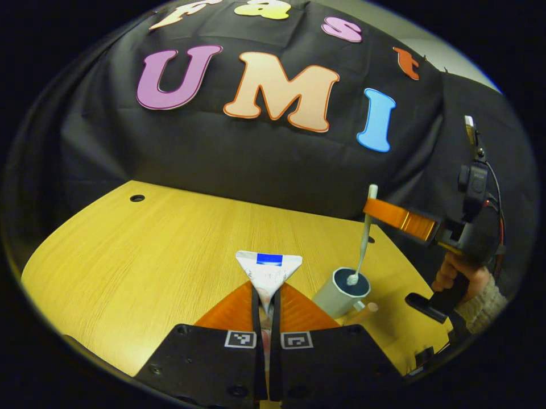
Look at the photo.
Input: Need depth of the cup from the camera. In cm, please. Round it. Say it as you would aloud.
Output: Twenty-three centimetres
Input: How far back from the lens is the desk located at <144, 255> in cm? Round it. Say it as you would aloud.
Output: Thirty centimetres
Input: Work out how far the spot at pixel <234, 253> is from the camera's viewpoint. In cm, please. Round it. Say it as you would aloud.
Output: Forty centimetres
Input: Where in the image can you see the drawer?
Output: Not in view
